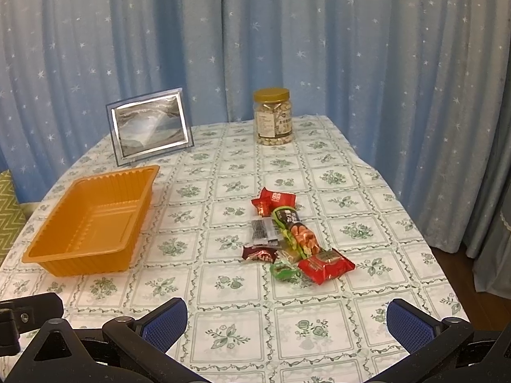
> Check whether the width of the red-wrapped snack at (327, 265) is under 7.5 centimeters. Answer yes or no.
Yes
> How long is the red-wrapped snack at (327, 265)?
5.7 centimeters
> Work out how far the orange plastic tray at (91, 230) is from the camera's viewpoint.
50.8 centimeters
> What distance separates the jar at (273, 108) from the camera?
71.9 centimeters
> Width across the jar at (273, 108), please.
9.5 centimeters
